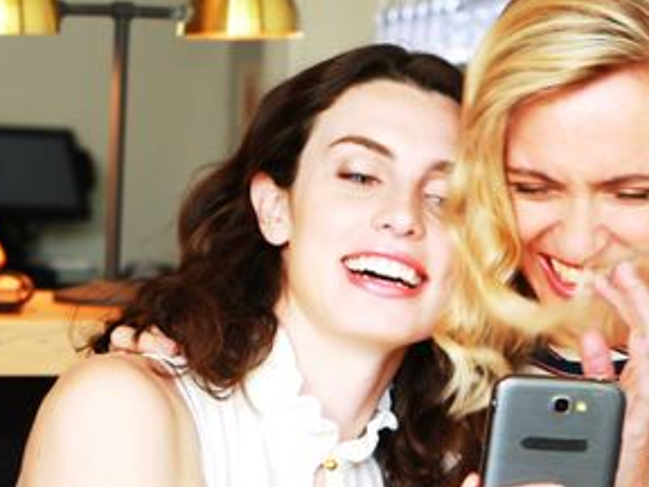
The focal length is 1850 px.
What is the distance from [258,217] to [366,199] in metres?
0.16

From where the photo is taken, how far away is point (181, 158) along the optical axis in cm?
607

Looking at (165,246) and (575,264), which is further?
(165,246)

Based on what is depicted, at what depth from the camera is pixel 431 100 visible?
5.06 feet

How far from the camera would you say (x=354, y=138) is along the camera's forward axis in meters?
1.53

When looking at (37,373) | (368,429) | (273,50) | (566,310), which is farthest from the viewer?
(273,50)

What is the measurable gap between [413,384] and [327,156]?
0.23 metres

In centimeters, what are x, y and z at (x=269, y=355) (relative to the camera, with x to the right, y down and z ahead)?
(-5, 9, 154)

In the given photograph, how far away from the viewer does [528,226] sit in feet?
4.60

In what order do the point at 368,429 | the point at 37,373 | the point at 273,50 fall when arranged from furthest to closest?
the point at 273,50 → the point at 37,373 → the point at 368,429

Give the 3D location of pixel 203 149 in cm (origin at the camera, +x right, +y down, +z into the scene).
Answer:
(-40, -31, 610)

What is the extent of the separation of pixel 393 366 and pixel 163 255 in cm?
454

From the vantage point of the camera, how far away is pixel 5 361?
2377 mm

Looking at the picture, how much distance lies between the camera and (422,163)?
4.93ft

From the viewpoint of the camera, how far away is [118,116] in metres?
3.01

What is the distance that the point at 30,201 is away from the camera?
5.68 meters

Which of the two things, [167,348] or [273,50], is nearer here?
[167,348]

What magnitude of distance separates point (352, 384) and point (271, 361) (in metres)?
0.07

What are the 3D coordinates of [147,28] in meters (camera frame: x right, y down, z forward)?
(-0.58, -0.70, 6.00)

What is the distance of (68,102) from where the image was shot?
5.89 metres

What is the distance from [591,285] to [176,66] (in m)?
4.80

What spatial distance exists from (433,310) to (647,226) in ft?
0.60

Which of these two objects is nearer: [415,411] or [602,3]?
[602,3]
